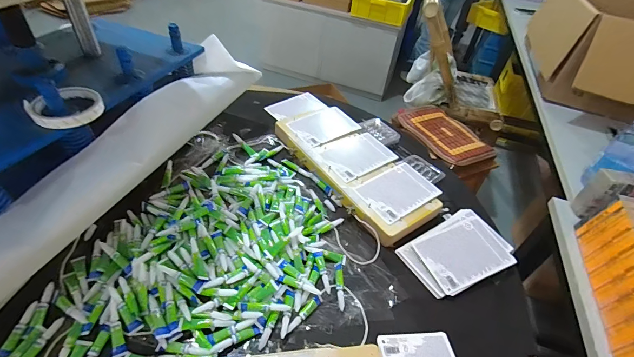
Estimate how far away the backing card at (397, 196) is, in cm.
72.8
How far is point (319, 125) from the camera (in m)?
0.877
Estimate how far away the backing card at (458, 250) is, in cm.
65.3
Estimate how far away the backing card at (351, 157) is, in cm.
80.3
